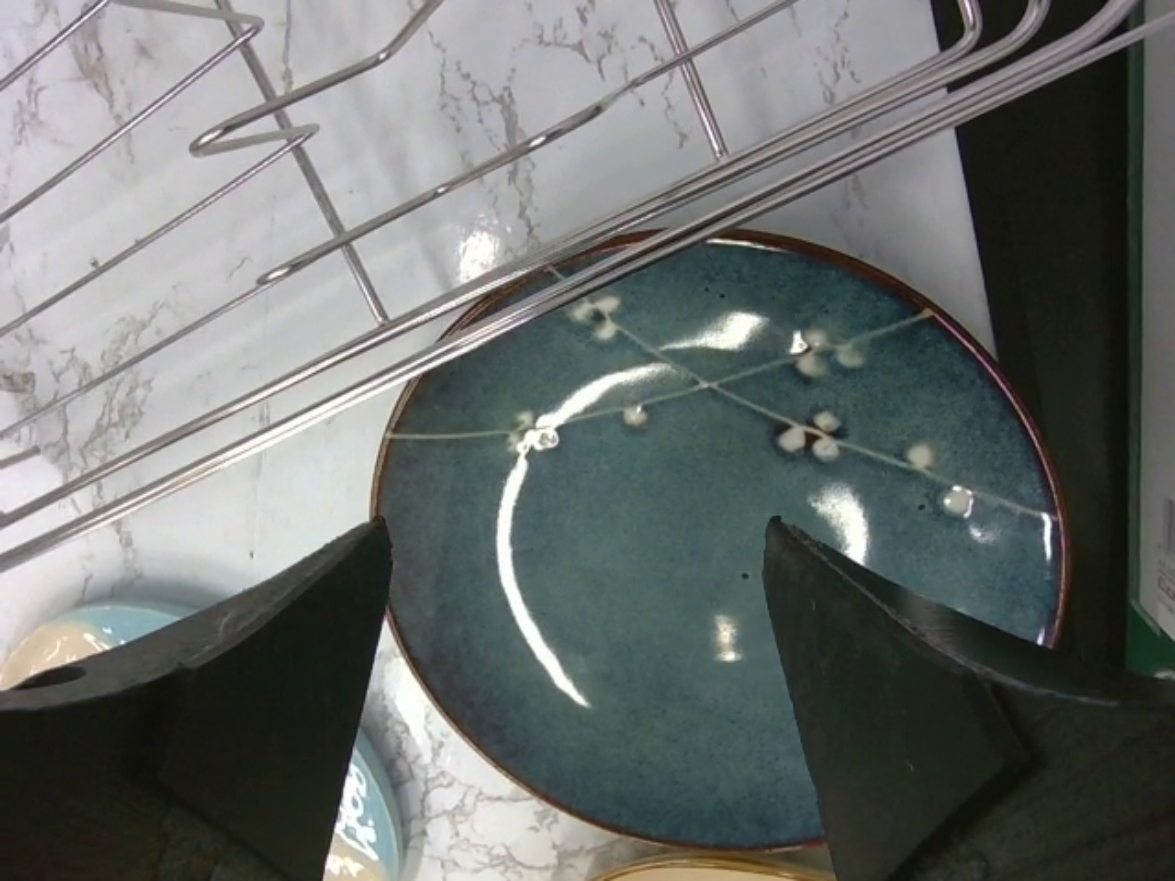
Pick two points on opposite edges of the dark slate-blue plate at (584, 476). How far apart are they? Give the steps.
True size ≈ 21.0 cm
Edges: (434, 698), (1021, 410)
Size in pixels = sqrt((1021 - 434)^2 + (698 - 410)^2) = 654 px
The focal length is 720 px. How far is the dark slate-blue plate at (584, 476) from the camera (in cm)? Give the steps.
Distance from the camera = focal length * true size / size in pixels = 720 * 21.0 / 654 = 23.1 cm
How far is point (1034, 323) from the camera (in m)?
0.200
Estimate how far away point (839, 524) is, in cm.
22.5
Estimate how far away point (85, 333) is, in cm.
27.4
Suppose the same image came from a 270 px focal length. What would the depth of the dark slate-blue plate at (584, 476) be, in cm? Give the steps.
Distance from the camera = focal length * true size / size in pixels = 270 * 21.0 / 654 = 8.7 cm
